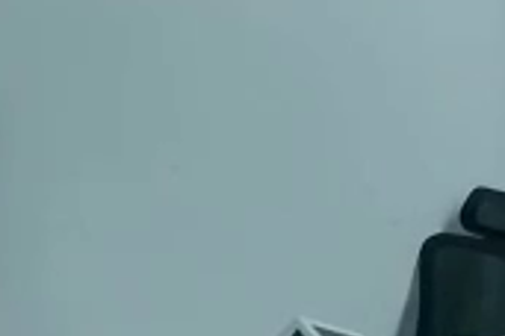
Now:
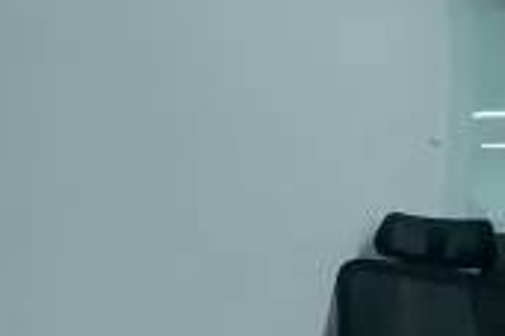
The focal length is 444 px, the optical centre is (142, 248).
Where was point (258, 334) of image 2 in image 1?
[339, 291]
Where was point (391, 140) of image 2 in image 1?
[478, 112]
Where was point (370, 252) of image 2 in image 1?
[456, 226]
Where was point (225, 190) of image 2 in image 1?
[311, 158]
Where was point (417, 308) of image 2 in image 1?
[500, 286]
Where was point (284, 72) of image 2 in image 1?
[372, 39]
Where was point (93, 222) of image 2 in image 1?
[181, 188]
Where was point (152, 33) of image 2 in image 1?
[239, 0]
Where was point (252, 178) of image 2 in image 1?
[338, 147]
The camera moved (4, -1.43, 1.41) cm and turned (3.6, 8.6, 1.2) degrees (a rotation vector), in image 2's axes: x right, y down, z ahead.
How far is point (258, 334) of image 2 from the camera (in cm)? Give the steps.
Same point in image 1: (339, 291)
Lens distortion: too large to triangulate
Depth by eye ≈ 114.7 cm
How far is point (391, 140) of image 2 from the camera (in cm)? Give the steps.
Same point in image 1: (478, 112)
Lens distortion: too large to triangulate
Depth by eye ≈ 132.4 cm
